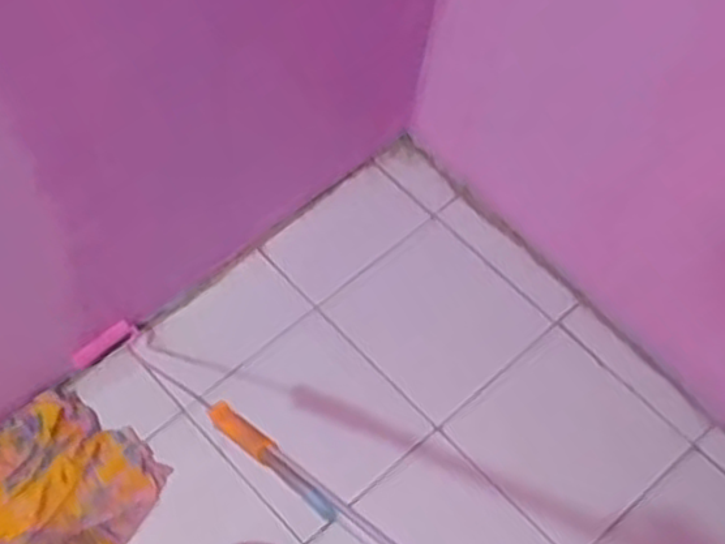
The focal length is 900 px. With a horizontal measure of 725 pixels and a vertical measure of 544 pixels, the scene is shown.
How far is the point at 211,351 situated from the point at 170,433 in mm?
166

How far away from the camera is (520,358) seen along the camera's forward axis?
5.182 feet

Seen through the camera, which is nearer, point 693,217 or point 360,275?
point 693,217

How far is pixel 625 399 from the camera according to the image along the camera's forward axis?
59.84 inches

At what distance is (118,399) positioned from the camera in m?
1.416

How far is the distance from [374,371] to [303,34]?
21.44 inches

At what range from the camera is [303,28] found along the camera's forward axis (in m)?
1.414

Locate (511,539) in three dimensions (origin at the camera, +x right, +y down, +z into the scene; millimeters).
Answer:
(226, 411, 1366)

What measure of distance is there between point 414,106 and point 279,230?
31.4cm

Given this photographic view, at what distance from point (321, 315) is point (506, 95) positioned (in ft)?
1.521

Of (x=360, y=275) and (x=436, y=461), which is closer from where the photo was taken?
(x=436, y=461)

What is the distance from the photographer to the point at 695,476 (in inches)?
56.88

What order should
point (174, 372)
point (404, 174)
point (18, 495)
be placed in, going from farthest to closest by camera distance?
point (404, 174) → point (174, 372) → point (18, 495)

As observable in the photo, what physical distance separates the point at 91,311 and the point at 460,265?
0.652 metres

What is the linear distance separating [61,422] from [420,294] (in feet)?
2.149

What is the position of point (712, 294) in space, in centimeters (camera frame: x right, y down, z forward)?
(51.8, 3.9, 140.2)

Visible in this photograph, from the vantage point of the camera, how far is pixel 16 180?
1071 millimetres

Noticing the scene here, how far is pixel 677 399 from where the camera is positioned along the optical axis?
1.509 metres

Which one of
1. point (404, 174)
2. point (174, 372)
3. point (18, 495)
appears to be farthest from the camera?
point (404, 174)

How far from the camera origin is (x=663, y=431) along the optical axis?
4.891 feet

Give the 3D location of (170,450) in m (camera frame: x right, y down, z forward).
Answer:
(-0.306, 0.284, 1.381)

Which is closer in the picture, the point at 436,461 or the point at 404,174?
the point at 436,461

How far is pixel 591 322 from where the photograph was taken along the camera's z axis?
157.3 cm
